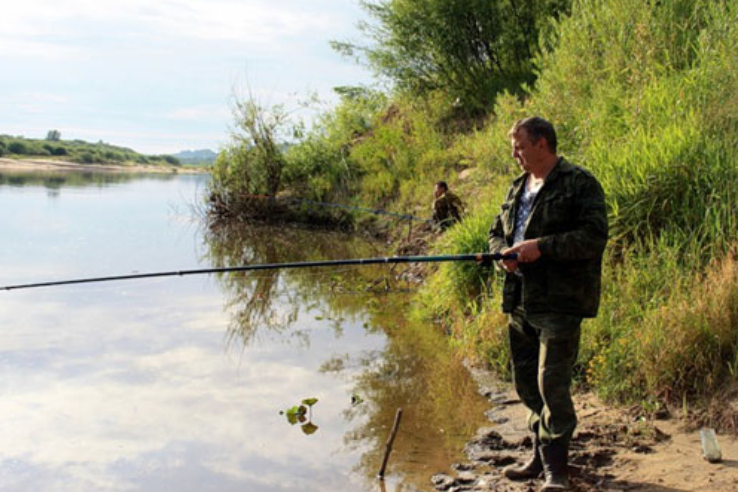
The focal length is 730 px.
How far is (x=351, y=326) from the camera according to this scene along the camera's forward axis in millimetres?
8911

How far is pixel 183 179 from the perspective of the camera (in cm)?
5714

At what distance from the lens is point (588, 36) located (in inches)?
411

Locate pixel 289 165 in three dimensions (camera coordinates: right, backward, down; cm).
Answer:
(-230, -2118, -233)

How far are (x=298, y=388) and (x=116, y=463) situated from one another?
1921mm

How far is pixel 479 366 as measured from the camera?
6.67 m

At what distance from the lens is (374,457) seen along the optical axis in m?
4.76

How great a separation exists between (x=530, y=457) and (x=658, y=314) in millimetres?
1451

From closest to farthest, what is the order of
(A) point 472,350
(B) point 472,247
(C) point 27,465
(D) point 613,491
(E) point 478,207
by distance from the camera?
1. (D) point 613,491
2. (C) point 27,465
3. (A) point 472,350
4. (B) point 472,247
5. (E) point 478,207

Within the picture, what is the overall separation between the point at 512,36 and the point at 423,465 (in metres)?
17.5

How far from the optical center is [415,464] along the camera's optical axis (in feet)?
15.1

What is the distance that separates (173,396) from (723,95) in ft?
19.1

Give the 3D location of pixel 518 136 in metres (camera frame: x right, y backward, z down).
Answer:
(0.82, -3.96, -0.60)

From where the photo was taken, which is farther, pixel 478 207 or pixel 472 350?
pixel 478 207

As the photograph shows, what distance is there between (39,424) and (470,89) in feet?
55.8

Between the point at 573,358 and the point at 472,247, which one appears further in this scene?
the point at 472,247

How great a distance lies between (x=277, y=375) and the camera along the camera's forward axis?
687cm

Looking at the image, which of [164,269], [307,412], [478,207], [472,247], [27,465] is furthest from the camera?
[164,269]

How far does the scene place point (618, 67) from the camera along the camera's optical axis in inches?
371

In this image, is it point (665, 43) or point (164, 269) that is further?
point (164, 269)

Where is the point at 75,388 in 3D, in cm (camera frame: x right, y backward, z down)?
(-257, -643, 125)

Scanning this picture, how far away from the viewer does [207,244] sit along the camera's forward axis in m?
17.9

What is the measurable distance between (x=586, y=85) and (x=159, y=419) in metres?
7.35
